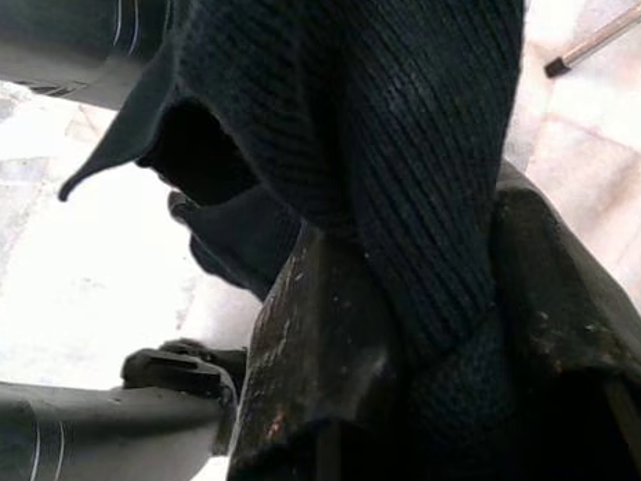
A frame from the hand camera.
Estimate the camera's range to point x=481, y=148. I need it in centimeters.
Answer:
5.6
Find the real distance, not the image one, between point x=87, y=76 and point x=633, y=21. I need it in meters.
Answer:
0.799
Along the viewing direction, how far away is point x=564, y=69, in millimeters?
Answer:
877
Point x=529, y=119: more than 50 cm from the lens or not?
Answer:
yes
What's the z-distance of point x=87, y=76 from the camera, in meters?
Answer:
0.297
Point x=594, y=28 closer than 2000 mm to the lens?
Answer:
yes
